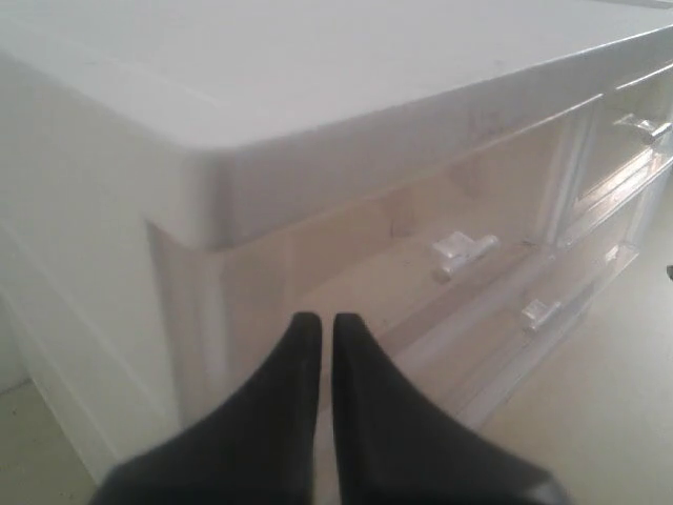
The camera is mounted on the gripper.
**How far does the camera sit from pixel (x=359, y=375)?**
It's about 0.086 m away.

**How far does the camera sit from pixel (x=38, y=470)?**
It's about 0.296 m away.

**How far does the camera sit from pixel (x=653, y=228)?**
It's about 0.534 m away.

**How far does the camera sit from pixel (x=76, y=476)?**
It's about 0.293 m away.

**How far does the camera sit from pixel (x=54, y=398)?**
It's about 0.306 m away.

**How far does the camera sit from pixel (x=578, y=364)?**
It's about 0.365 m away.

